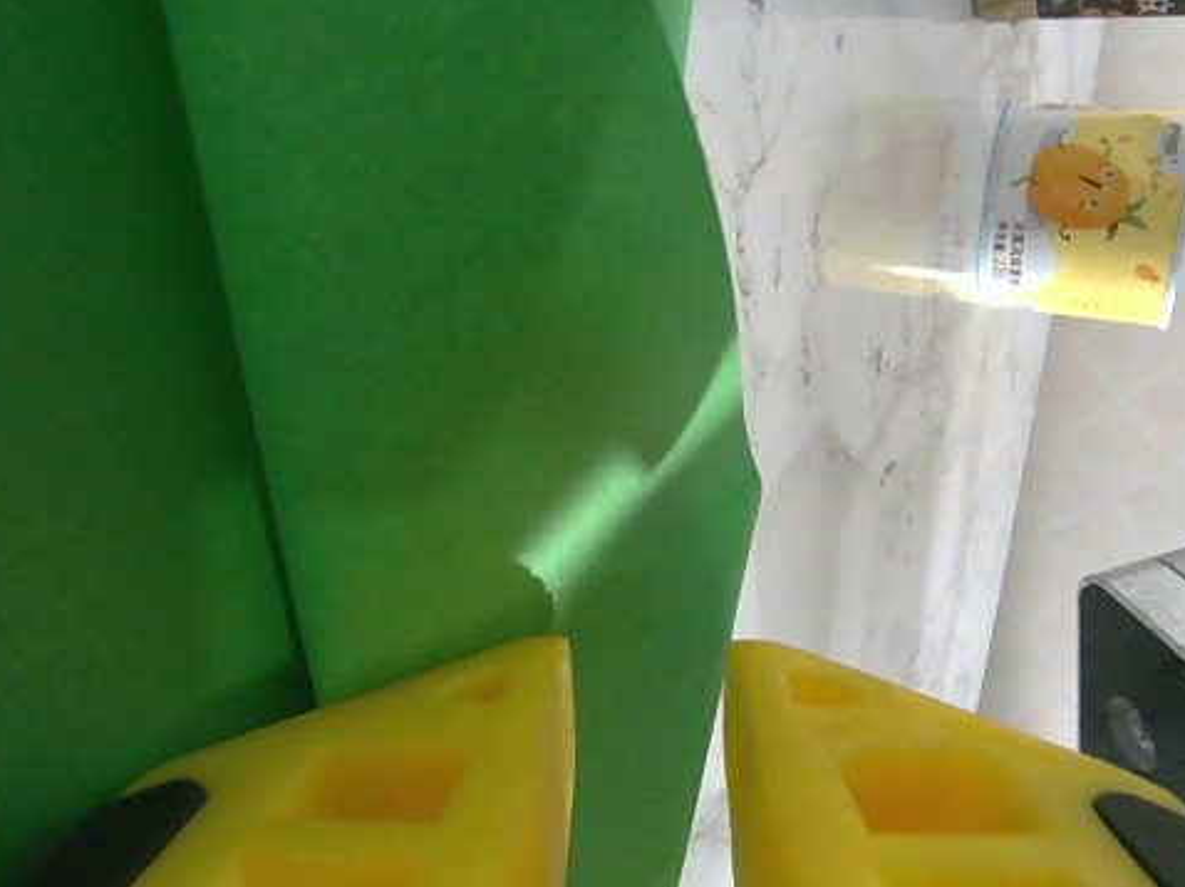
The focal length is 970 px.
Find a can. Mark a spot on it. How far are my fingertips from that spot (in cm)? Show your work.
Where the fingertips would meet: at (648, 689), depth ≈ 9.5 cm
Can: at (1092, 187), depth ≈ 31.0 cm
Ahead = object depth − fingertip depth = 31.0 − 9.5 = 21.5 cm
Right of the fingertips ≈ 14.4 cm
Down from the fingertips ≈ -9.4 cm
Distance = √(ahead² + right² + down²) = √(21.5² + 14.4² + (-9.4)²) = 27.5 cm
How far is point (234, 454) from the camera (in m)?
0.067
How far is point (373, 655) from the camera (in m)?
0.079
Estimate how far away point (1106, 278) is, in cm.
31.7
